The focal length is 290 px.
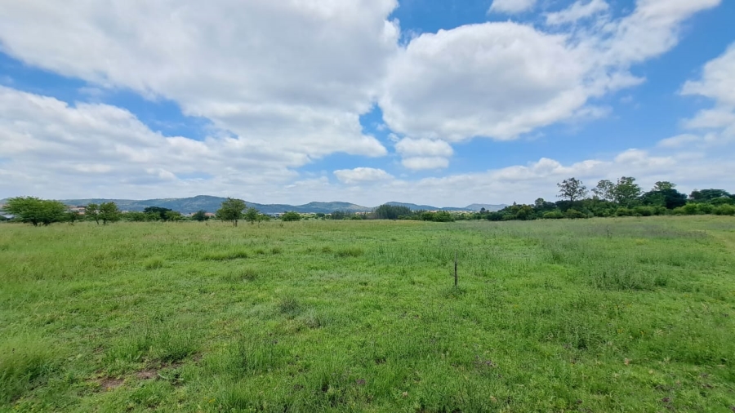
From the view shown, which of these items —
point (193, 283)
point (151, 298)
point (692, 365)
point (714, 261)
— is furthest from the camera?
point (714, 261)

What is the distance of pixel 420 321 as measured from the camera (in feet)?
19.9

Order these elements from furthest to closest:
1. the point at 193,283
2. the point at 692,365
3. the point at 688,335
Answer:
the point at 193,283 → the point at 688,335 → the point at 692,365

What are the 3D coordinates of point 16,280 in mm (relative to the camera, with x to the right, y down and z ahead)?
(-9966, 2100, 8359)

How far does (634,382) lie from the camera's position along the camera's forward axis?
156 inches

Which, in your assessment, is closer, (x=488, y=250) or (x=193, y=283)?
(x=193, y=283)

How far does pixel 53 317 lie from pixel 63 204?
3668cm

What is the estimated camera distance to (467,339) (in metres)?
5.25

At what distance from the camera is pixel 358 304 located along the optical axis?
7.12 m

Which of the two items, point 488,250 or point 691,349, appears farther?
point 488,250

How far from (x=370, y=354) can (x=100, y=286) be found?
853 centimetres

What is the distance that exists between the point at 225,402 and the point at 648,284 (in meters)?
11.0

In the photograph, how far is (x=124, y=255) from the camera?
12.1 m

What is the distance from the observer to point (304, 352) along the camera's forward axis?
4793 mm

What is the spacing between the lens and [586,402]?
355 cm

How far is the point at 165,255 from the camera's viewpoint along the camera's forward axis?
1280 cm

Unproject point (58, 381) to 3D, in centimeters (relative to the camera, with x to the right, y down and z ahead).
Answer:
(-414, 234, 394)

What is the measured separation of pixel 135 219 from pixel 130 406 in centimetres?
5196

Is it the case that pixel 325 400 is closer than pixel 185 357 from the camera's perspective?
Yes

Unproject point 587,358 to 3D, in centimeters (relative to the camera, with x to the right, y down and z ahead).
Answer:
(345, 239, 461)

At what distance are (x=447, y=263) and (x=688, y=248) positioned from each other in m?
12.5

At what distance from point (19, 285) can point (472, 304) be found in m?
11.9

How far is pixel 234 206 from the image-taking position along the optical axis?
33.5 metres
